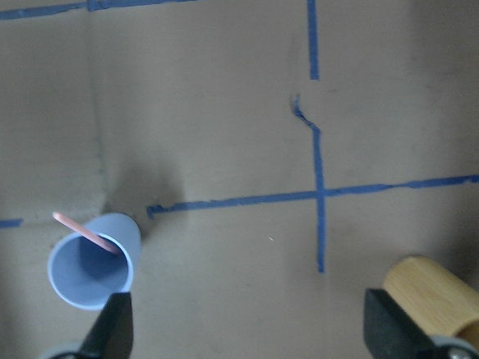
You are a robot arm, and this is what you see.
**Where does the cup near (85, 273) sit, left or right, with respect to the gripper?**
left

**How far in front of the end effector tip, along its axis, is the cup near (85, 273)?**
236 mm

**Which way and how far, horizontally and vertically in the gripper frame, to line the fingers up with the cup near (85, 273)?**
left 152 mm, down 81 mm

